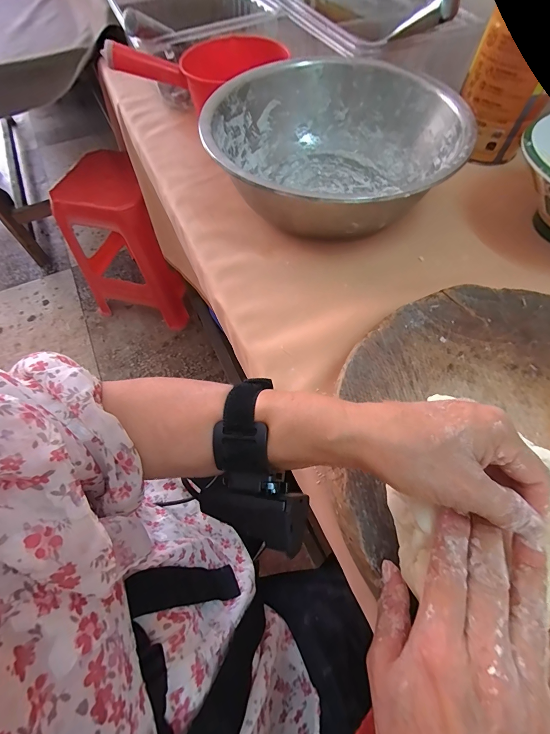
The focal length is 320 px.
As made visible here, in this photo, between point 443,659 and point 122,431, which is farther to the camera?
point 122,431

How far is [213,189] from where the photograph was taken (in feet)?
1.70

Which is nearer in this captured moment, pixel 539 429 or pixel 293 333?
pixel 539 429

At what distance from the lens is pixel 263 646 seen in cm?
31.9

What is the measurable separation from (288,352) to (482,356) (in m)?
0.19

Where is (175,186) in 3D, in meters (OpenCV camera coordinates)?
(-0.161, -0.293, 0.522)

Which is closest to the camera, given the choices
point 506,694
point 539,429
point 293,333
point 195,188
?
point 506,694

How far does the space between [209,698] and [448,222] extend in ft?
1.90

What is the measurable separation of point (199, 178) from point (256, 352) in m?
0.35

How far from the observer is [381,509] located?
252 millimetres

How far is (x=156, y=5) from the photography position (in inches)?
30.19

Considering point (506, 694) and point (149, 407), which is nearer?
point (506, 694)

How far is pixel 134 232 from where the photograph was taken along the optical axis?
3.245ft

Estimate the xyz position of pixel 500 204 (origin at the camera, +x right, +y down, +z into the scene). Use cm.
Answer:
(33.8, -24.3, 48.4)

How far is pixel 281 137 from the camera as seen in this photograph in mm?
550

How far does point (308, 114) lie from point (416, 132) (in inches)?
7.13

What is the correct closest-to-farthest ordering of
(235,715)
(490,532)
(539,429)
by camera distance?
(490,532) → (235,715) → (539,429)

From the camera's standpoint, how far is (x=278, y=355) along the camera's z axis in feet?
1.19

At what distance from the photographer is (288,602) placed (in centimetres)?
41.8

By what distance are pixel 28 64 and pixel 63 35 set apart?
353 millimetres

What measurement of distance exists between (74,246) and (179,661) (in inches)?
46.24

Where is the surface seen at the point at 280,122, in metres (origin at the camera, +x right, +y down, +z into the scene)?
(0.009, -0.409, 0.541)

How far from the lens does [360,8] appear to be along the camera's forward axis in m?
0.64
